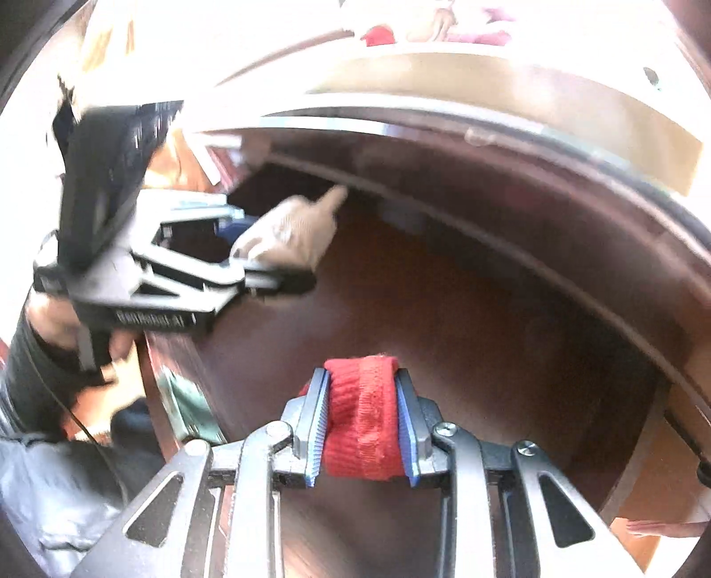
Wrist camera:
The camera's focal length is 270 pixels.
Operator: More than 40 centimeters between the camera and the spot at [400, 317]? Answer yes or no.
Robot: No
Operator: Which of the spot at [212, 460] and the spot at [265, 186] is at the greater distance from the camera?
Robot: The spot at [265, 186]
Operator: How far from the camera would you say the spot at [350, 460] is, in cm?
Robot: ~9.0 centimeters
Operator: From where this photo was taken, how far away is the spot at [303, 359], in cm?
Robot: ~22.1 centimeters
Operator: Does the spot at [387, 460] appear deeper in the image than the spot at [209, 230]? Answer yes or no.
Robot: No
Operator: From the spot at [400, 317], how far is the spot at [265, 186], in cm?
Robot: ~23.4 centimeters
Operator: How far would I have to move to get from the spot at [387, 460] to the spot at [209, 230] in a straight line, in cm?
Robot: ~16.6 centimeters
